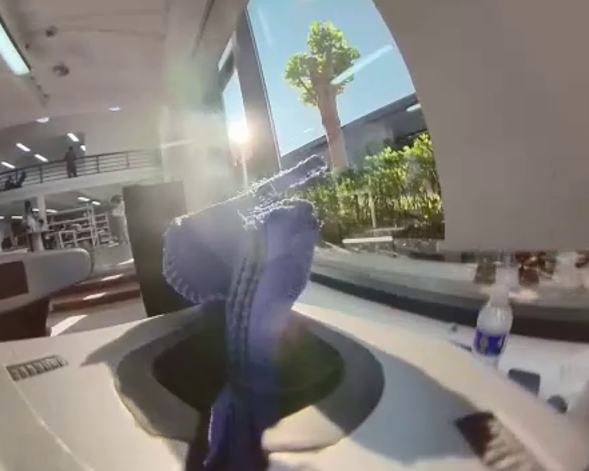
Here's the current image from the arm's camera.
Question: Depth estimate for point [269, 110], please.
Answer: 105 cm

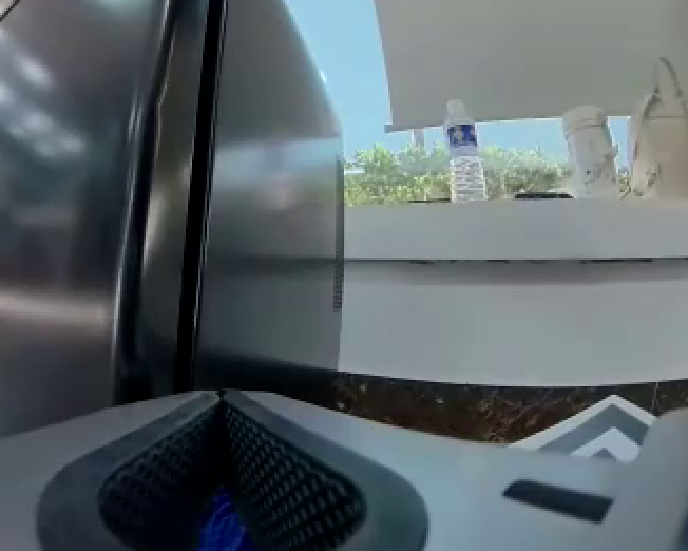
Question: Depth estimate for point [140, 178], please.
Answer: 9 cm

